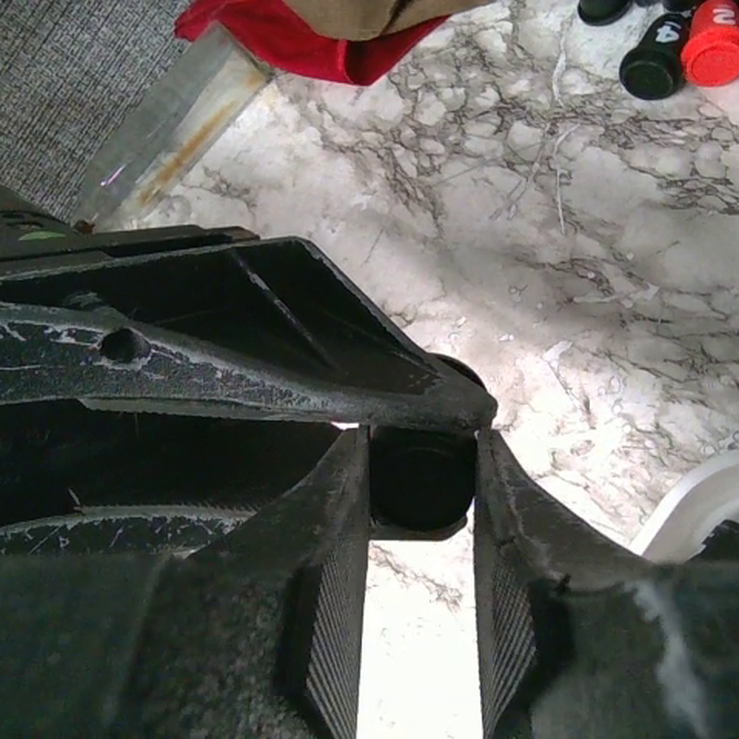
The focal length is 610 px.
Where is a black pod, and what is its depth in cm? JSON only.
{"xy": [650, 73], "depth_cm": 34.7}
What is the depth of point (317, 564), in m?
0.073
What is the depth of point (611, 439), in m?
0.318
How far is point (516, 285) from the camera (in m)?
0.373
